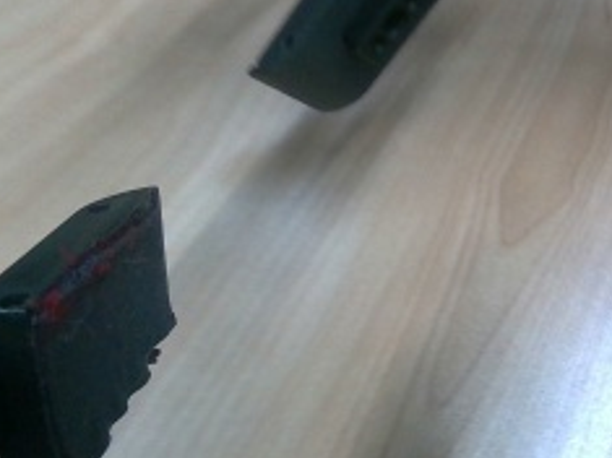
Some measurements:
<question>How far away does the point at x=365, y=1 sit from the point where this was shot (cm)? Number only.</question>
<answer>10.6</answer>
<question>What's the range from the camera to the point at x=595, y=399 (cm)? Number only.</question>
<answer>15.6</answer>
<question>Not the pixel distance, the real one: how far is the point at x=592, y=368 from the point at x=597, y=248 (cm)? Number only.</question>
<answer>4.1</answer>
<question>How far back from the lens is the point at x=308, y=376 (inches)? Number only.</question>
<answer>6.5</answer>
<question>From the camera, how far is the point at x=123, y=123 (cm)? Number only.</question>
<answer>21.7</answer>
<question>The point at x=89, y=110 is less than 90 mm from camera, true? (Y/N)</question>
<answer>N.</answer>
